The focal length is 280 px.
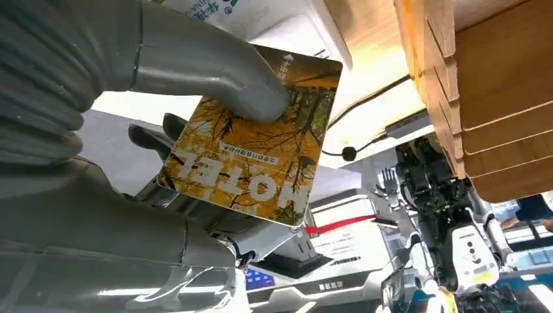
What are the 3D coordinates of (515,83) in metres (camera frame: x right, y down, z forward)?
(0.117, -0.037, 0.136)

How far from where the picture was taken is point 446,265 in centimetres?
177.9

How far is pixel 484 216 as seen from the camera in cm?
189.0

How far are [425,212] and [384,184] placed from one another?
1.074 feet

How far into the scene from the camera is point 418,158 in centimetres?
201.2

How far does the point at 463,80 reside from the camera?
5.85 inches

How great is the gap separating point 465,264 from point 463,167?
6.461 ft

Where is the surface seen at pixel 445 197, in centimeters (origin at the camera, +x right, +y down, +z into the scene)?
(115.5, 27.0, 192.4)

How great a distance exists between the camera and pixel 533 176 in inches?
7.40

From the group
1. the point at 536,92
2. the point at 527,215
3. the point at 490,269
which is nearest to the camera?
the point at 536,92

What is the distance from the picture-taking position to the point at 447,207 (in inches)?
75.60

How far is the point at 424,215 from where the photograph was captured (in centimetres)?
193.6

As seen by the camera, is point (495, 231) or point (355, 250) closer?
point (495, 231)

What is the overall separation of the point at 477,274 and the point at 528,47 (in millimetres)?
2052

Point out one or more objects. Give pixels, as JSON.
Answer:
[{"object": "yellow hotel key card", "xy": [251, 153]}]

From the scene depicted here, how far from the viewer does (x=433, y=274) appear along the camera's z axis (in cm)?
180.3

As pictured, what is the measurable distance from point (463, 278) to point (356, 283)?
6.00 metres

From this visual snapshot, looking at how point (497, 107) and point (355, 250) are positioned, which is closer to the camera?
point (497, 107)
